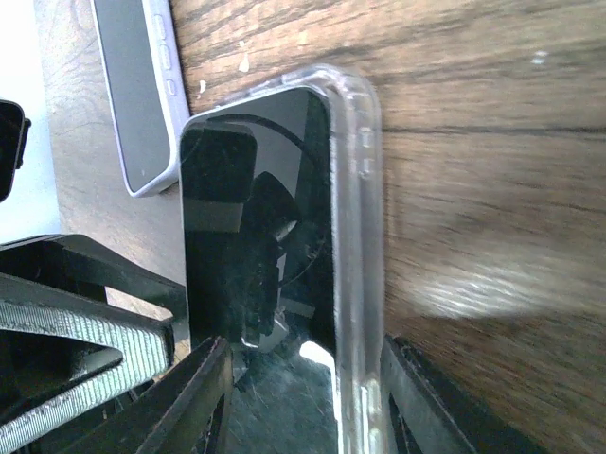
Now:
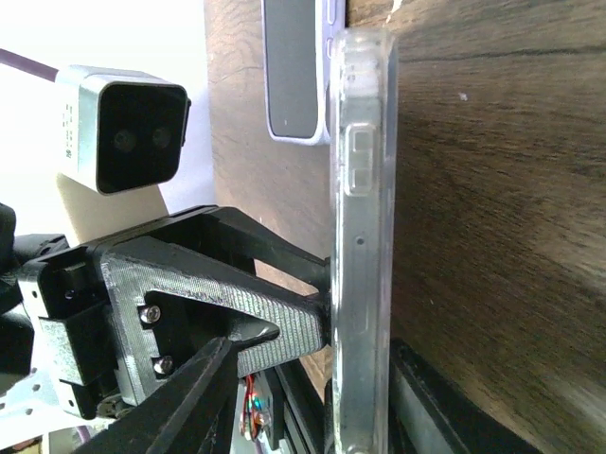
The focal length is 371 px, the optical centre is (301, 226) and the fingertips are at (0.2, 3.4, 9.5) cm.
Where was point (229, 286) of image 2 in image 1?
[65, 312]
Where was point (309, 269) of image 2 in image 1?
[162, 291]
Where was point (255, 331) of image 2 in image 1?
[96, 362]
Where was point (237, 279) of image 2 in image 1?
[75, 305]
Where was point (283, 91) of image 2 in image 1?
[135, 144]
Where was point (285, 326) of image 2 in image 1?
[129, 350]
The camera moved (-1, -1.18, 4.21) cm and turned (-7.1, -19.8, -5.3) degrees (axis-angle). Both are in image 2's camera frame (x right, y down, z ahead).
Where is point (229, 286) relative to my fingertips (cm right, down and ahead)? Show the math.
In image 1: (65, 312)
Lens distortion: small
Corrected for the turn = (65, 312) rotated by (7.1, 19.8, 5.3) degrees = (216, 243)
Shift in y = 243 - 286 = -43 px
Pixels from centre = 243 - 226 = 17 px
Depth = (focal length · move down - pixels from centre · move ahead) / shift = (371 · (-1.18) - 17 · 4.21) / (-43) = (-437.78 - 71.57) / (-43) = -509.35 / (-43) = 11.8 cm
Right of the camera = (x - centre x) · depth / focal length = (229 - 301) · 11.8 / 371 = -2.3 cm
Down from the camera = (y - centre y) · depth / focal length = (286 - 226) · 11.8 / 371 = 1.9 cm
From the fingertips = (right, down, depth) - fingertips = (-2.3, 1.9, 11.8) - (0.2, 3.4, 9.5) = (-2.5, -1.5, 2.3) cm
Is that point where the fingertips would close? no
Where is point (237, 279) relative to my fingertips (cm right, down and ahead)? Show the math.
In image 1: (75, 305)
Lens distortion: small
Corrected for the turn = (75, 305) rotated by (7.1, 19.8, 5.3) degrees = (224, 238)
Shift in y = 238 - 279 = -41 px
Pixels from centre = 238 - 226 = 12 px
Depth = (focal length · move down - pixels from centre · move ahead) / shift = (371 · (-1.18) - 12 · 4.21) / (-41) = (-437.78 - 50.52) / (-41) = -488.3 / (-41) = 11.9 cm
Right of the camera = (x - centre x) · depth / focal length = (237 - 301) · 11.9 / 371 = -2.1 cm
Down from the camera = (y - centre y) · depth / focal length = (279 - 226) · 11.9 / 371 = 1.7 cm
From the fingertips = (right, down, depth) - fingertips = (-2.1, 1.7, 11.9) - (0.2, 3.4, 9.5) = (-2.3, -1.7, 2.4) cm
Is that point where the fingertips would close? no
